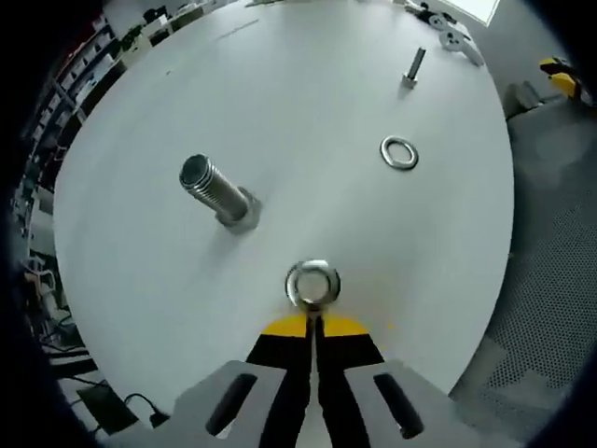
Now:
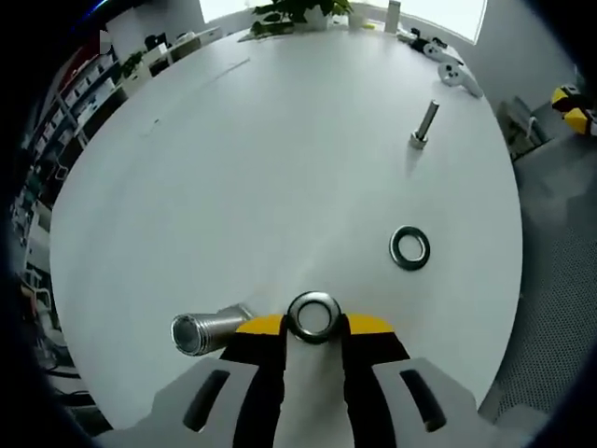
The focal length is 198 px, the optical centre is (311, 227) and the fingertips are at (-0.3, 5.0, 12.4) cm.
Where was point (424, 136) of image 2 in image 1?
[415, 77]
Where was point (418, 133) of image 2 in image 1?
[409, 73]
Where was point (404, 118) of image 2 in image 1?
[399, 66]
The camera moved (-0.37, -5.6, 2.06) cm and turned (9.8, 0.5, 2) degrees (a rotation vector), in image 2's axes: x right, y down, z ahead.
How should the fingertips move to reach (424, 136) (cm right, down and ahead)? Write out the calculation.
Match in image 1: (415, 77)
Lens distortion: too large to triangulate
Depth: about 17.0 cm
Right of the camera: about 12.1 cm
Down from the camera: about -9.7 cm
From the fingertips = (right, down, depth) - fingertips = (12.1, -9.7, 17.0) - (-0.3, 5.0, 12.4) = (12.4, -14.7, 4.6) cm
Between the fingers? no
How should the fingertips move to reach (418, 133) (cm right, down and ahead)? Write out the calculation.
Match in image 1: (409, 73)
Lens distortion: too large to triangulate
Depth: about 16.9 cm
Right of the camera: about 11.3 cm
Down from the camera: about -9.9 cm
From the fingertips = (right, down, depth) - fingertips = (11.3, -9.9, 16.9) - (-0.3, 5.0, 12.4) = (11.6, -14.9, 4.5) cm
Between the fingers? no
